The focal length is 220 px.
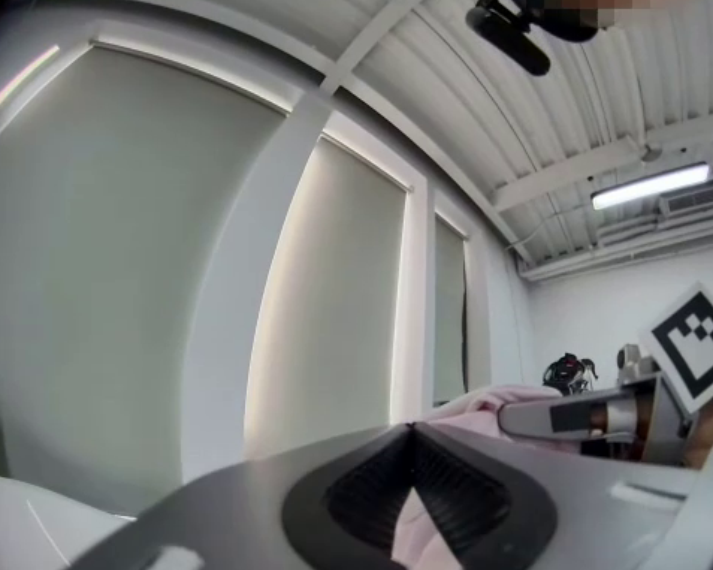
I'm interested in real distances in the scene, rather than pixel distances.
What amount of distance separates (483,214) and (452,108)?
1.15 m

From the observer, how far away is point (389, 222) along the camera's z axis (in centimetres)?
149.0

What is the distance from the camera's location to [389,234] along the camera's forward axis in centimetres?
145.9

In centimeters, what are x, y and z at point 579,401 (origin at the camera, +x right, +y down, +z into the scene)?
(13.6, 7.1, 8.5)

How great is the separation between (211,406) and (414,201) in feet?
5.36

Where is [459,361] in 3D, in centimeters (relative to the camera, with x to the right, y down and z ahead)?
(80.7, 60.4, 158.7)

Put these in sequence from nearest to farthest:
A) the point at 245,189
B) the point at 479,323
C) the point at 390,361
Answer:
the point at 245,189
the point at 390,361
the point at 479,323

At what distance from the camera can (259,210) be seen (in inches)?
34.78

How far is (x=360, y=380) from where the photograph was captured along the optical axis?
107.0 centimetres

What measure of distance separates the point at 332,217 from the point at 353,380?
86.0cm

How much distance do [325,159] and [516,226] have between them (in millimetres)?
2083

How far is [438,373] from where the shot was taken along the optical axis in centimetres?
142.5

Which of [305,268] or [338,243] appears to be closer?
[305,268]

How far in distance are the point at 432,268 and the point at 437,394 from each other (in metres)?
0.87

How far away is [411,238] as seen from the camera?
1.47 meters

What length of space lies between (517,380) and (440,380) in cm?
109.0

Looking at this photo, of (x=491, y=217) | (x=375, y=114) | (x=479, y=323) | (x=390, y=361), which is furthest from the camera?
(x=491, y=217)

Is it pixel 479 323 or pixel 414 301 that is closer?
pixel 414 301

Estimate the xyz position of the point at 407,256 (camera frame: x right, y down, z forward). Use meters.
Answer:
(0.325, -0.189, 1.442)

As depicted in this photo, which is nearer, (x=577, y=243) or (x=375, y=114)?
(x=375, y=114)

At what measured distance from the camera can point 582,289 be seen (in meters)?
1.93

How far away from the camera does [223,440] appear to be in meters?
0.58

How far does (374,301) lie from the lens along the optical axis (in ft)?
4.12
